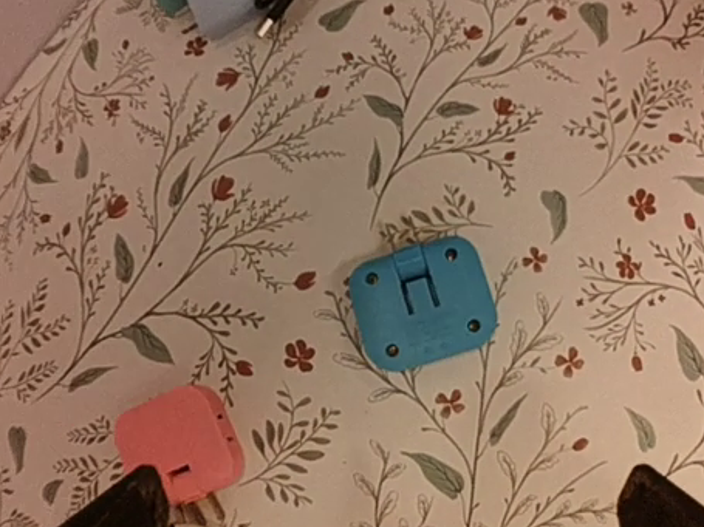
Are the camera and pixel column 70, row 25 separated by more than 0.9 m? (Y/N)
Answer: N
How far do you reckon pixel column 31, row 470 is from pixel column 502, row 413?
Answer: Estimated: 0.291 m.
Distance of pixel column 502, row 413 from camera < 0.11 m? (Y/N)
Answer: N
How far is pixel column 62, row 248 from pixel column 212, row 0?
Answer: ~0.184 m
